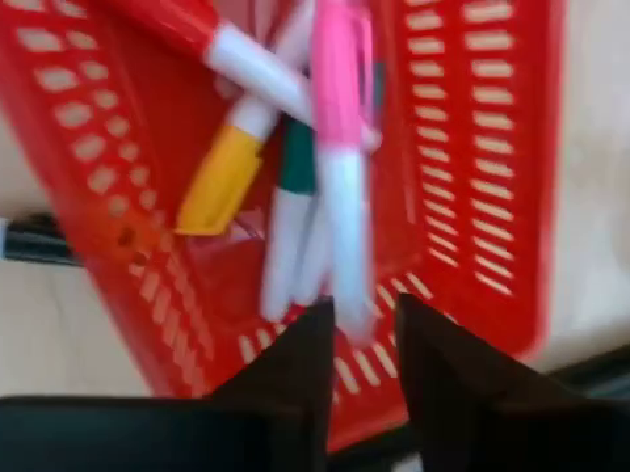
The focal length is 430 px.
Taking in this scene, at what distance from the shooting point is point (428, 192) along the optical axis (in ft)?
0.487

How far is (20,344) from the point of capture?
0.453ft

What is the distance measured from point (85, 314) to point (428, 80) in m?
0.134

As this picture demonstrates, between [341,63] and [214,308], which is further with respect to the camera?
[214,308]

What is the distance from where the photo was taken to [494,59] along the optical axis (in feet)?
0.353

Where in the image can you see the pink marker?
(337, 144)

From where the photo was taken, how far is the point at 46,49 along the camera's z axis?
0.263 ft

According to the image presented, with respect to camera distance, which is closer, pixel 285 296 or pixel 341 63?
pixel 341 63

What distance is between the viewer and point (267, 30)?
0.402 feet

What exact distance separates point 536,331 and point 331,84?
9.3 cm

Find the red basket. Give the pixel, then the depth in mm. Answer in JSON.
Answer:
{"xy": [474, 197], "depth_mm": 129}

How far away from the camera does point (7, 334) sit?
13.6 cm

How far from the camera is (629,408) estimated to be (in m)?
0.035

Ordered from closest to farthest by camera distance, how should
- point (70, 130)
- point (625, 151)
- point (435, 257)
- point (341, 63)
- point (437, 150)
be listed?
point (70, 130) < point (341, 63) < point (437, 150) < point (435, 257) < point (625, 151)

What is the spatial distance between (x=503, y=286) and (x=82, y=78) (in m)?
0.126

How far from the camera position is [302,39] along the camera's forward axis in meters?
0.113

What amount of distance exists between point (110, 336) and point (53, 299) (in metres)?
0.022

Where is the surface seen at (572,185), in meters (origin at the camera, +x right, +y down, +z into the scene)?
(0.120, -0.023, 0.195)

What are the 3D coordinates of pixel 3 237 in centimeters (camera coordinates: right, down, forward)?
(-8.5, 0.1, 11.7)
